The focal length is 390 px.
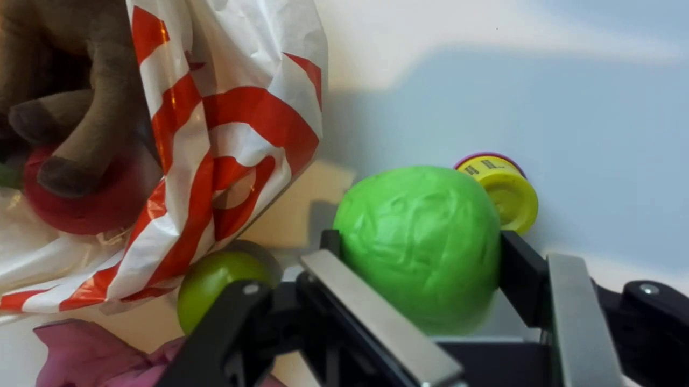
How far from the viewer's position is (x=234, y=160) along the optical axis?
237 mm

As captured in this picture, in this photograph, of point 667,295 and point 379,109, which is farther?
point 379,109

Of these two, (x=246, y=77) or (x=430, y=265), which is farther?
(x=246, y=77)

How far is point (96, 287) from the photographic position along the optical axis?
0.795 feet

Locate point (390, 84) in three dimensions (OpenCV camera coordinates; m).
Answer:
(0.029, -0.074, 0.261)

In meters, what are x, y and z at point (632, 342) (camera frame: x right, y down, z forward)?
(0.083, 0.043, 0.115)

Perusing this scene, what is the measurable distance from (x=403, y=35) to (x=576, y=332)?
0.214 m

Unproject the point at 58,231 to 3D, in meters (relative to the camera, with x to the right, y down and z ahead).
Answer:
(-0.203, 0.025, 0.278)

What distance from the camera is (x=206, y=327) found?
3.65 inches

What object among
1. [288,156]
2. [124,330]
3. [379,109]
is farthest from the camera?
[124,330]

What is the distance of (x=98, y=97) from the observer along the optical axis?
0.759 feet

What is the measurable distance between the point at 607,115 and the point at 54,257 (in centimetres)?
37.0

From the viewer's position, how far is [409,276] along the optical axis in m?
0.145

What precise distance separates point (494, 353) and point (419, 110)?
0.640 ft

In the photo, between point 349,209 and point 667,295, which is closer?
point 667,295

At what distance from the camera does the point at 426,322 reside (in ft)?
0.501

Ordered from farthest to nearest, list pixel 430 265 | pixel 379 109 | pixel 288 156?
pixel 379 109, pixel 288 156, pixel 430 265

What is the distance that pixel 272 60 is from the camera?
0.217m

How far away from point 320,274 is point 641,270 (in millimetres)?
236

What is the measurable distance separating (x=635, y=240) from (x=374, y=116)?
0.182 metres

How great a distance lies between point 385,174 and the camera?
0.168 meters

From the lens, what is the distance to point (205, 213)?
0.245 metres

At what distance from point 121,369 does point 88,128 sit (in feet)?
0.657
